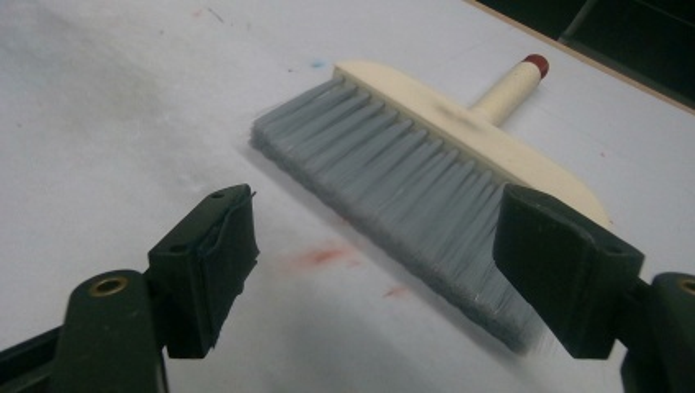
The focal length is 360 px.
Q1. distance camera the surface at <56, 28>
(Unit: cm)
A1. 20.2 cm

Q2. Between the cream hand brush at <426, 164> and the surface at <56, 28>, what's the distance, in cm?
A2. 22.2 cm

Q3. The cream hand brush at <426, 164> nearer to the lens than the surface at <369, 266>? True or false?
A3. false

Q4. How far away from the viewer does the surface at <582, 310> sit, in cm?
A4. 7.0 cm

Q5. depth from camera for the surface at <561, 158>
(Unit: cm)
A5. 23.4 cm

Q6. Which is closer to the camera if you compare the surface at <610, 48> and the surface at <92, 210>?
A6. the surface at <92, 210>

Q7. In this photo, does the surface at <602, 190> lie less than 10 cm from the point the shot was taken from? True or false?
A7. false

